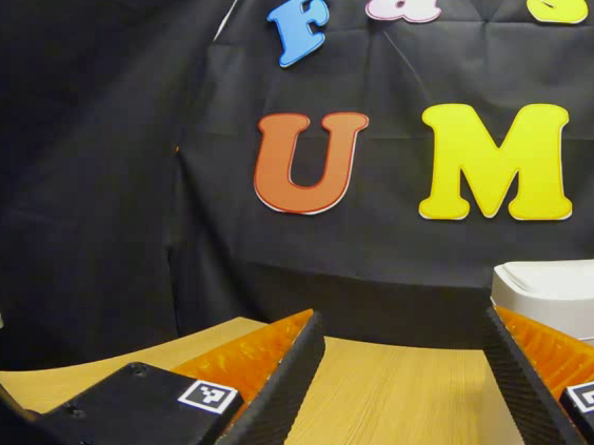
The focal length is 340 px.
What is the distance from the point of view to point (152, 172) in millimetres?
837

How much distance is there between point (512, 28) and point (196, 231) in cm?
100.3

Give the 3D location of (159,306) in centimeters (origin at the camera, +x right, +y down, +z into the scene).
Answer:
(-39.6, 26.8, 86.0)

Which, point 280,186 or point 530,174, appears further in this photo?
point 280,186

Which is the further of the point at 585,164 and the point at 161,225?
the point at 161,225

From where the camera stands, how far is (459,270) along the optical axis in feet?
1.993

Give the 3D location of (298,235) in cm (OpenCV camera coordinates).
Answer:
(0.3, 3.3, 77.9)

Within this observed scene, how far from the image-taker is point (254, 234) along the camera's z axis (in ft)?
2.740

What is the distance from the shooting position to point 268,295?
81.5cm

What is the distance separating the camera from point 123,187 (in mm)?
776

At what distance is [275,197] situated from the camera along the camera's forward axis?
810 millimetres

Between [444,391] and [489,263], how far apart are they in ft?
0.997

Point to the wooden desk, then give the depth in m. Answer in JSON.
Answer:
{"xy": [394, 419], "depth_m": 0.387}

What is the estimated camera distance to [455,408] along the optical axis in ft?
1.275

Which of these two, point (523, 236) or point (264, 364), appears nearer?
point (264, 364)

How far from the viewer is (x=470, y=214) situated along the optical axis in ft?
1.991

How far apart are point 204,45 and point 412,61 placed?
2.098 feet

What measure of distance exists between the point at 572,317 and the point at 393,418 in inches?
12.73
